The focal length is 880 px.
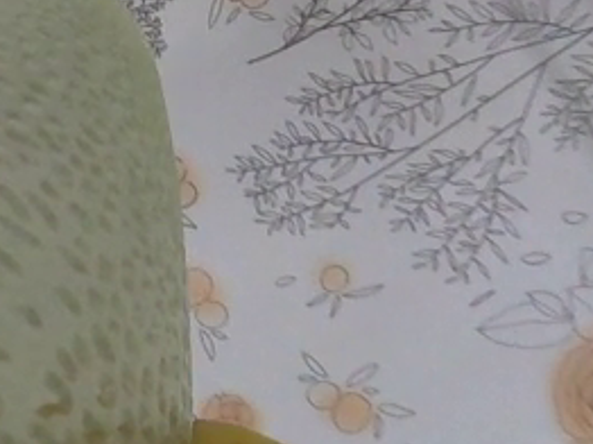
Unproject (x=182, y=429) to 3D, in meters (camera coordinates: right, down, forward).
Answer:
(-0.011, 0.020, 0.087)

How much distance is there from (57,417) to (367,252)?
0.680ft

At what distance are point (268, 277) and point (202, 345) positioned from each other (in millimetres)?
30

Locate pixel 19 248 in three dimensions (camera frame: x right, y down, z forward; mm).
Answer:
(-24, 2, 75)

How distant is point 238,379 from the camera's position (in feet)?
0.923

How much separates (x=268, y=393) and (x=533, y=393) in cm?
7.8

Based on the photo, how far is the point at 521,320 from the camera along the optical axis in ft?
0.900

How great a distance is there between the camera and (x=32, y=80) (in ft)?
0.316

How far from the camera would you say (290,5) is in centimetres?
25.7

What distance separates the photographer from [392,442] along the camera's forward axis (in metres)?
0.284

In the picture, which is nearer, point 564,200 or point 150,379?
point 150,379

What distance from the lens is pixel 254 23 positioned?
10.18 inches

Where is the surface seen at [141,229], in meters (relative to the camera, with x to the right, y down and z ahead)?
(-0.017, 0.001, 0.097)

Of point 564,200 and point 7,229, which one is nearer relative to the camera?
point 7,229

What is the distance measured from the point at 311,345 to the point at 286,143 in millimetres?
62

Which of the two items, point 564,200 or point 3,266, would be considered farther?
point 564,200

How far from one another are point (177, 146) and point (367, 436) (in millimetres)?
106

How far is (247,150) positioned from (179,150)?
0.021 metres

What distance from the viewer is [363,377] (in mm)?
280

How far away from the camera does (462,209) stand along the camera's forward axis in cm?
26.8

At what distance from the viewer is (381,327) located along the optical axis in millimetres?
276
